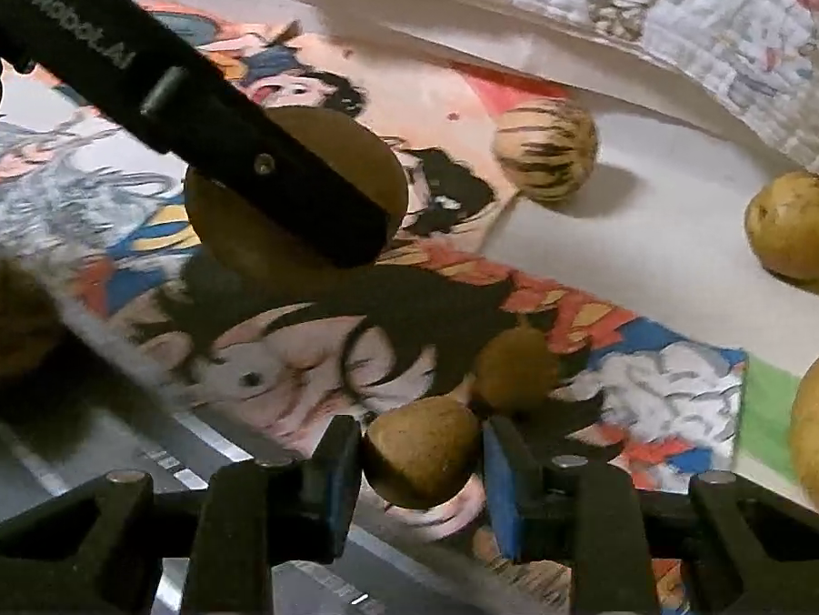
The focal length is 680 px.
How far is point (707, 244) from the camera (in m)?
0.325
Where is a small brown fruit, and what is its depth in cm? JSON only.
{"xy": [800, 224], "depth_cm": 28.1}
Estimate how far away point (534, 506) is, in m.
0.100
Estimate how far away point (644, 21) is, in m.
0.324
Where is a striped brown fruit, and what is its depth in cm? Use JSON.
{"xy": [547, 142], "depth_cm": 31.1}
